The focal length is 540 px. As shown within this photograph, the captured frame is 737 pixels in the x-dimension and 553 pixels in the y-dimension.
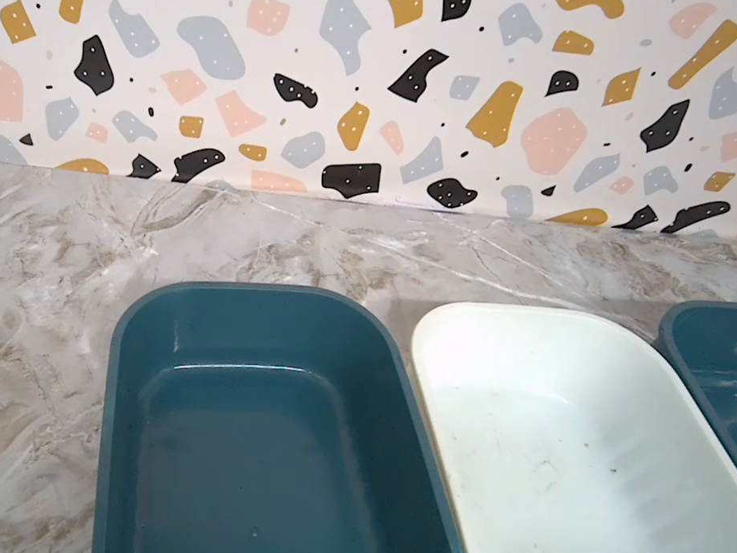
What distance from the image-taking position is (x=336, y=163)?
1.727 feet

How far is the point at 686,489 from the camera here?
33.9 cm

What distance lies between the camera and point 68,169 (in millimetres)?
464

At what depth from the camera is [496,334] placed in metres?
0.389

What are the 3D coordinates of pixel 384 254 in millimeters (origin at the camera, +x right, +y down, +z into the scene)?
(8, -15, 484)

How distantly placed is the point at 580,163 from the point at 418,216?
15.4 cm

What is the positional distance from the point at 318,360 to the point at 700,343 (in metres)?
0.265

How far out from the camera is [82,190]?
0.426 metres

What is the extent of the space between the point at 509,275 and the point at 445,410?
6.60 inches

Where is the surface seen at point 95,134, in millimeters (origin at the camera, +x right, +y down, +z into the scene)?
(-242, -121, 451)

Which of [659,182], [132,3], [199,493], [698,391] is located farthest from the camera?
[659,182]

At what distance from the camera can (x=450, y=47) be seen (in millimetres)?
484

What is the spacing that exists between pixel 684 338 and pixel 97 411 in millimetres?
396

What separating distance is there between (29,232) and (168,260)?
0.114 m

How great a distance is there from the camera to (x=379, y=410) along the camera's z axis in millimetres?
319

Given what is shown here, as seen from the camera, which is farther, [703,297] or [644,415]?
[703,297]

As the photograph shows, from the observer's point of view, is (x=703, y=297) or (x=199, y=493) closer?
(x=199, y=493)

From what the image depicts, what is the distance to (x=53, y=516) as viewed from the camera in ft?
0.812

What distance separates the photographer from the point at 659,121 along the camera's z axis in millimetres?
569

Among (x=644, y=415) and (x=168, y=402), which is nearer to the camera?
(x=168, y=402)

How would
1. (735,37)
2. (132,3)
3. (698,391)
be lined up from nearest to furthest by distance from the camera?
(698,391) < (132,3) < (735,37)

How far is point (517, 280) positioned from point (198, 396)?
29.8cm

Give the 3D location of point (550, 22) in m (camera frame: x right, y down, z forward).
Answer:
(0.125, -0.175, 0.492)
